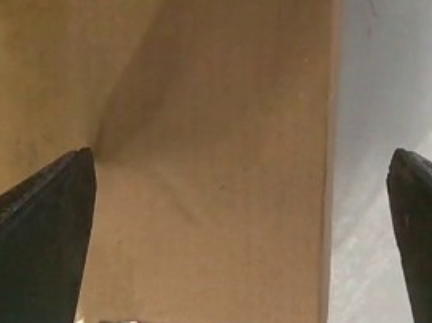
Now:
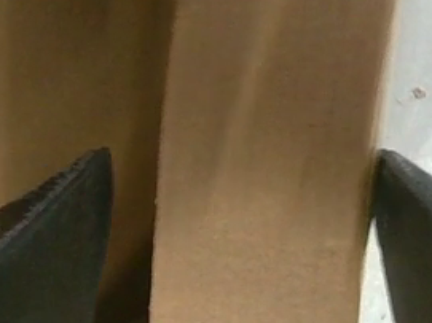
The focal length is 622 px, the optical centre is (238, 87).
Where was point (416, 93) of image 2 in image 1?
out of view
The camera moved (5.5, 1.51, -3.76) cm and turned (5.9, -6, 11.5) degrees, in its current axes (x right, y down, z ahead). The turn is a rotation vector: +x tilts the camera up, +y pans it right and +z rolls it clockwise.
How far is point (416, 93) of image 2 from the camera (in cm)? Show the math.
In image 1: out of view, so can't triangulate
Depth by eye ≈ 21.8 cm
